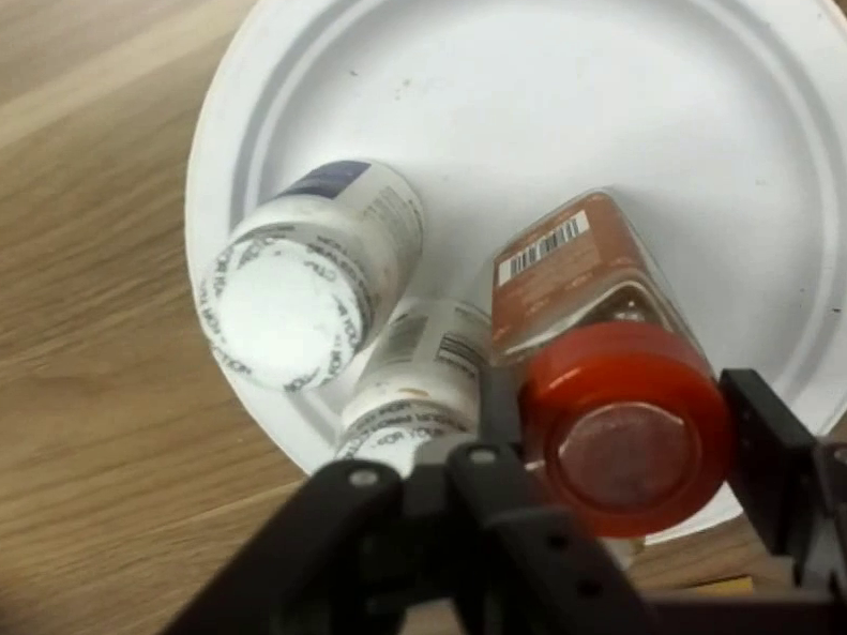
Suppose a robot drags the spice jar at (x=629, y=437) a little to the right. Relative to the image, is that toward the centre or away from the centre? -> Away from the centre
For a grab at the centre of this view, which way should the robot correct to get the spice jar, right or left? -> Right
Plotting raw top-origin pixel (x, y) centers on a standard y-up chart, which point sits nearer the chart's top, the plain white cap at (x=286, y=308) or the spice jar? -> The spice jar
